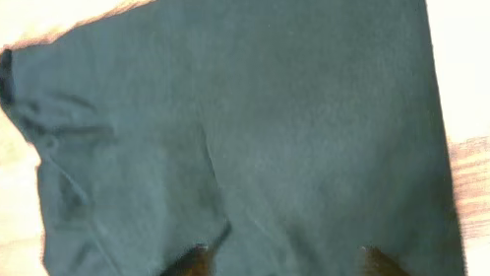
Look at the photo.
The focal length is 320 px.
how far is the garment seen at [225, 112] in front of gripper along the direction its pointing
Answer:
Something like 0.144 m.
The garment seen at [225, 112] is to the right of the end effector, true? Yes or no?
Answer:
No.
